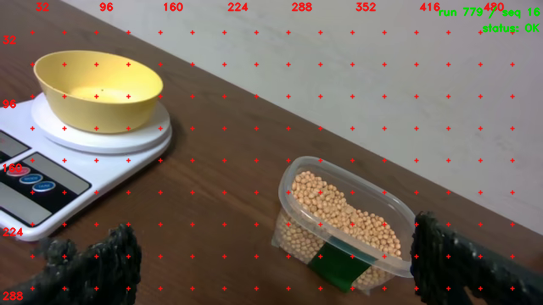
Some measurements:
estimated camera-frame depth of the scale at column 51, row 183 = 0.243 m
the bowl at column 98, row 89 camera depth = 0.338 m
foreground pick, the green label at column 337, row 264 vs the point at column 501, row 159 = the green label at column 337, row 264
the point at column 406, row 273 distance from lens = 0.242 m
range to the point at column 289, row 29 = 0.540 m
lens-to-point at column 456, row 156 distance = 0.557 m
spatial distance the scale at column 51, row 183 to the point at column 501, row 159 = 0.715 m
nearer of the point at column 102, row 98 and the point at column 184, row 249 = the point at column 184, row 249
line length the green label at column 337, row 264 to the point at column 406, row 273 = 0.061 m
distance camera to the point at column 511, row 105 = 0.491 m
